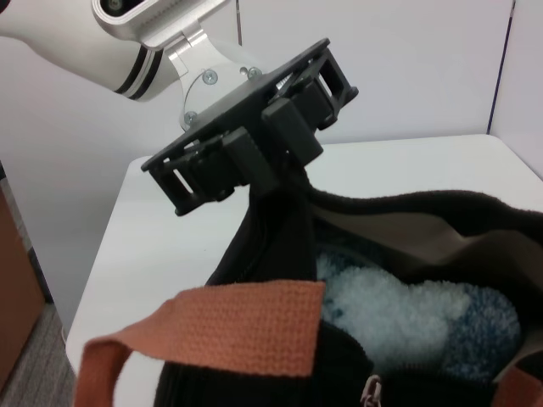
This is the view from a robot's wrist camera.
The real-world distance between the point at 164,120 and the point at 125,370 is approximately 44 cm.
Measured from the camera, the point at 490,48 is 77 cm away.
The z-distance from the camera to the point at 526,131 is 75 cm.
Of the pair the point at 12,277 and the point at 132,118, the one farther out is the point at 12,277.
